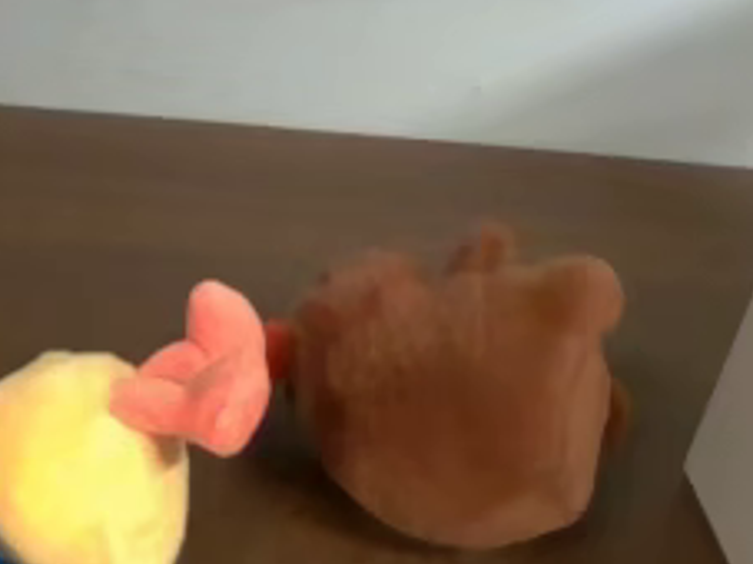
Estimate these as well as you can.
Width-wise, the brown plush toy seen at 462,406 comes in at 95 mm.
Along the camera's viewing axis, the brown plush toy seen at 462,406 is 325 mm out.
